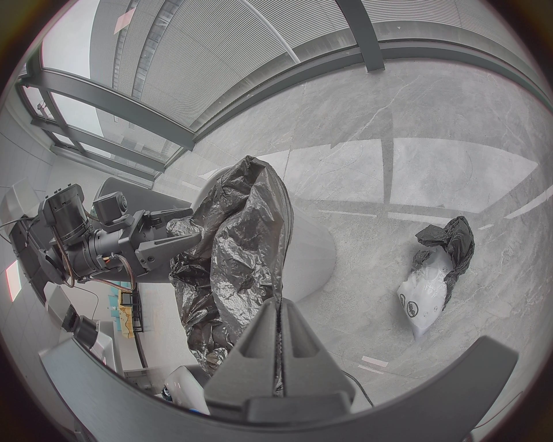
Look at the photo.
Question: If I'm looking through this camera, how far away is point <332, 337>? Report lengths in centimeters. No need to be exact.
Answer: 26 centimeters

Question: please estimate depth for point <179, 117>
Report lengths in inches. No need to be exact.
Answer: 38 inches

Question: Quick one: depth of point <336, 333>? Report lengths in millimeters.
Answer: 262 millimeters

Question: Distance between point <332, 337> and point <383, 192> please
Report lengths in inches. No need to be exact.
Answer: 13 inches

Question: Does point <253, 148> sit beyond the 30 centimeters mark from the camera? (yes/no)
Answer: yes

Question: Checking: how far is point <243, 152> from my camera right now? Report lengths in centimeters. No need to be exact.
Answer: 63 centimeters

